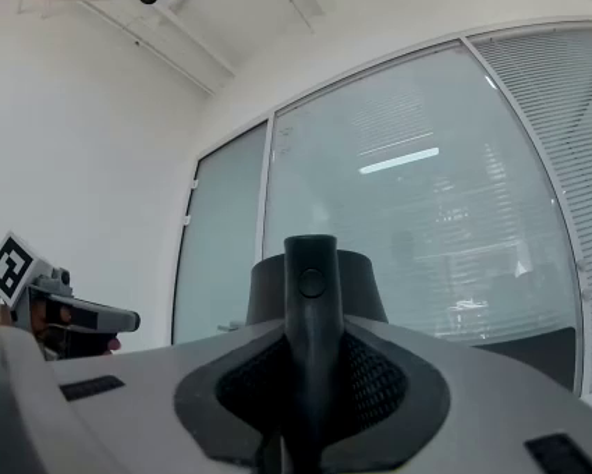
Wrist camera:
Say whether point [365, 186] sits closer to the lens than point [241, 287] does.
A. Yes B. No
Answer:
A.
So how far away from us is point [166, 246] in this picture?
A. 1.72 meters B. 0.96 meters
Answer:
A.
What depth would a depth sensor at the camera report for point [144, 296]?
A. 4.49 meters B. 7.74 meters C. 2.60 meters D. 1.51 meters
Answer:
D.
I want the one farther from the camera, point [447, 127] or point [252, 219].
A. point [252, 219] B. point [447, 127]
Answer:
A.
